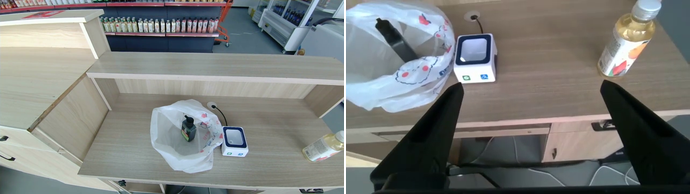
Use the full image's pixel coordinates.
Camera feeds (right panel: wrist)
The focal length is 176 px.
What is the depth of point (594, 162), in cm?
101.3
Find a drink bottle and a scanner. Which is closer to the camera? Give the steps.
Drink bottle: pixel (625, 39), depth ~ 33.5 cm
Scanner: pixel (475, 57), depth ~ 41.7 cm
Compare the depths: 33.5 < 41.7
Closer: drink bottle
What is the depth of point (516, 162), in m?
0.990
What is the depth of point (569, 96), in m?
0.412
